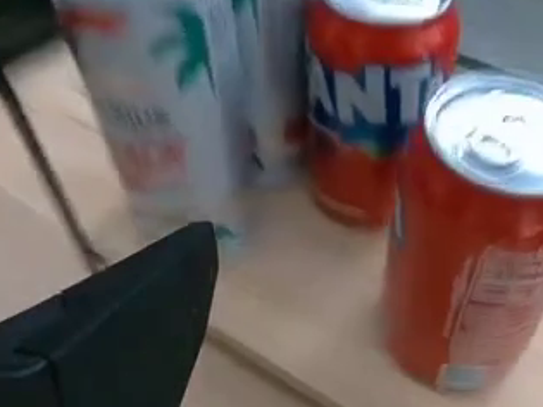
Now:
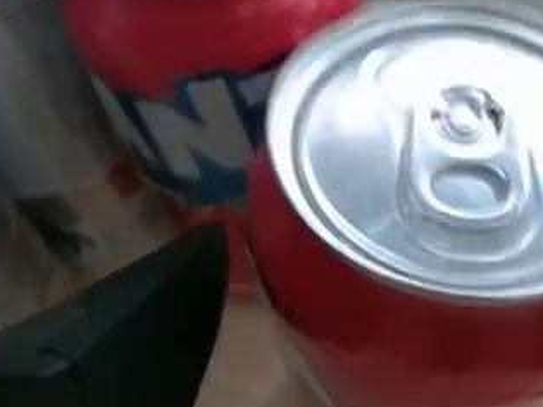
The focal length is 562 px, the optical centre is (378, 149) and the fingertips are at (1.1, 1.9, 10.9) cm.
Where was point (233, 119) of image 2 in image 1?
[381, 93]
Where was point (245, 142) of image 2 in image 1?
[383, 108]
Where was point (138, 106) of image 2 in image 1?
[335, 75]
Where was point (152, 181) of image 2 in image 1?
[321, 125]
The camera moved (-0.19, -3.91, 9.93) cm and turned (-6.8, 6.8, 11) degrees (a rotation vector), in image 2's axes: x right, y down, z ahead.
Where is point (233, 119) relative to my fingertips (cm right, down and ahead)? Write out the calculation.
Same point in image 1: (381, 93)
Lens distortion: small
Without the rotation = (381, 93) rotated by (6.8, -6.8, -11) degrees = (296, 31)
Parallax in y = 31 - 119 = -88 px
Pixels from centre = 31 - 149 = -118 px
Depth = (focal length × move down - pixels from centre × move ahead) / parallax = (562 × (-3.91) - (-118) × 9.93) / (-88) = (-2197.42 - (-1171.74)) / (-88) = -1025.68 / (-88) = 11.7 cm
Right of the camera = (x - centre x) × depth / focal length = (233 - 378) × 11.7 / 562 = -3.0 cm
Down from the camera = (y - centre y) × depth / focal length = (119 - 149) × 11.7 / 562 = -0.6 cm
From the fingertips = (right, down, depth) - fingertips = (-3.0, -0.6, 11.7) - (1.1, 1.9, 10.9) = (-4.1, -2.5, 0.8) cm
If I closed now, would that point be between the fingertips? no
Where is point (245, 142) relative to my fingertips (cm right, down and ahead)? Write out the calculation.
Same point in image 1: (383, 108)
Lens distortion: small
Without the rotation = (383, 108) rotated by (6.8, -6.8, -11) degrees = (301, 46)
Parallax in y = 46 - 142 = -96 px
Pixels from centre = 46 - 149 = -103 px
Depth = (focal length × move down - pixels from centre × move ahead) / parallax = (562 × (-3.91) - (-103) × 9.93) / (-96) = (-2197.42 - (-1022.79)) / (-96) = -1174.63 / (-96) = 12.2 cm
Right of the camera = (x - centre x) × depth / focal length = (245 - 378) × 12.2 / 562 = -2.9 cm
Down from the camera = (y - centre y) × depth / focal length = (142 - 149) × 12.2 / 562 = -0.2 cm
From the fingertips = (right, down, depth) - fingertips = (-2.9, -0.2, 12.2) - (1.1, 1.9, 10.9) = (-4.0, -2.1, 1.3) cm
If I closed now, would that point be between the fingertips? no
